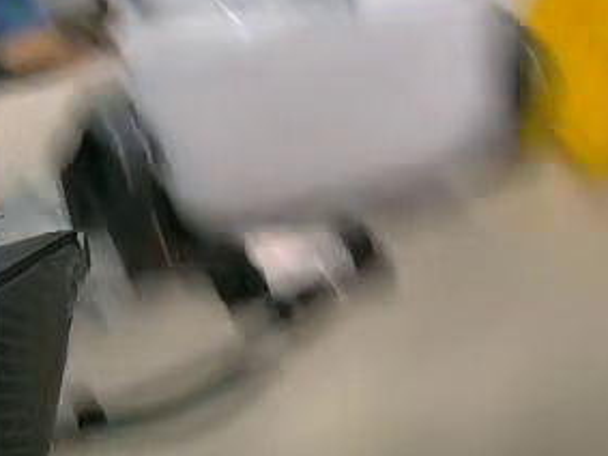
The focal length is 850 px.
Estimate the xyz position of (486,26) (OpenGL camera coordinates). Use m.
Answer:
(0.027, 0.029, -0.122)

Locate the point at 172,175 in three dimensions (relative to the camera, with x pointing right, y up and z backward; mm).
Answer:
(-19, 8, -128)

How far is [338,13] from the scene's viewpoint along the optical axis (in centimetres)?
12.0

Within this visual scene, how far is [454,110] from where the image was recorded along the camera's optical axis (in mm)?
122

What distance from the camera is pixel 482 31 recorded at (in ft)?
0.40

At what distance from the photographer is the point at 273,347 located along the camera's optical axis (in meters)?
0.37

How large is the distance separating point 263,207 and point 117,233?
5.9cm

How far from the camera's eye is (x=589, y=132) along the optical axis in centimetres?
40.8

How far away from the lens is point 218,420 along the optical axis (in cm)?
34.1

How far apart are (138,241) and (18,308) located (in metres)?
0.09

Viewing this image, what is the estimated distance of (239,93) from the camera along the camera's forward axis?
12.2 centimetres

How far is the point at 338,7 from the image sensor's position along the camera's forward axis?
120 millimetres

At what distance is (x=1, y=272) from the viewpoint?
8.3 cm

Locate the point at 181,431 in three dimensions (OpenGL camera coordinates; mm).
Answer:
(-48, -80, -341)
